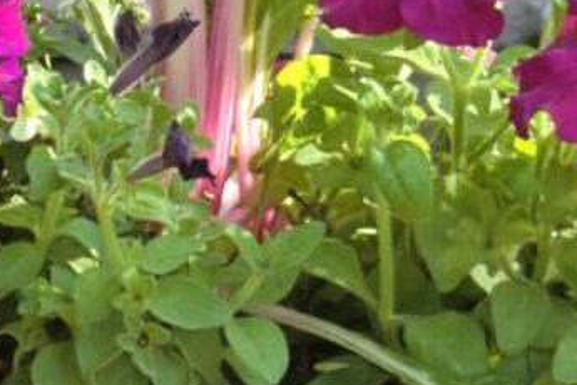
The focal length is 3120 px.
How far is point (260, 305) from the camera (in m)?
1.154
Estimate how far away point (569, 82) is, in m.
1.085
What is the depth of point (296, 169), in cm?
121.2
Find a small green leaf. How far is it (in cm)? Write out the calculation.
Location: (188, 305)
Edge pixels: (151, 295), (231, 317)
Span in the image = sqrt((231 - 151)^2 + (317 - 295)^2) = 83 px
Actual span: about 2.9 cm
Depth = focal length * actual span / span in the image = 3120 * 2.9 / 83 = 109.0 cm
